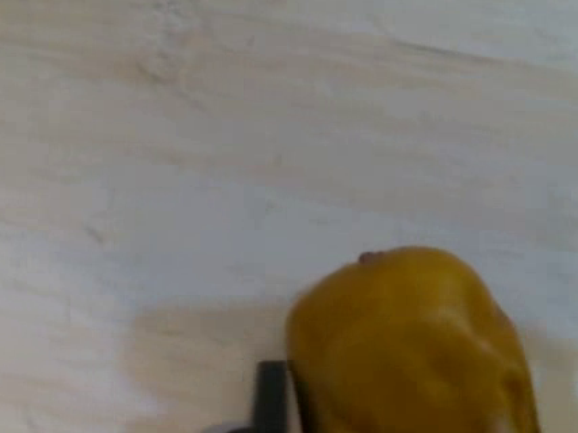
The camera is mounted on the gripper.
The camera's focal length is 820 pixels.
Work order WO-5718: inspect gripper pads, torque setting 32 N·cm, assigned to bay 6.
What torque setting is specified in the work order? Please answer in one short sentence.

The specified torque setting is 32 N·cm.

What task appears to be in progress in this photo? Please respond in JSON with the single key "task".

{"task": "approaching or grasping a yellowish-brown object on a pale wooden surface"}

How far is the spot at pixel [421, 387] to point [54, 167], in inches?

Around 4.9 inches.

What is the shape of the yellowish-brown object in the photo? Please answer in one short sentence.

It is rounded and slightly lumpy.

depth of the spot at pixel [421, 387]
Answer in inches.

Around 6.9 inches.

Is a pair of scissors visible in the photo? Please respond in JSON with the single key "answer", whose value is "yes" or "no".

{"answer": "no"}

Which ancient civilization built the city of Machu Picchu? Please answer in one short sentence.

Machu Picchu was built by the Inca civilization.

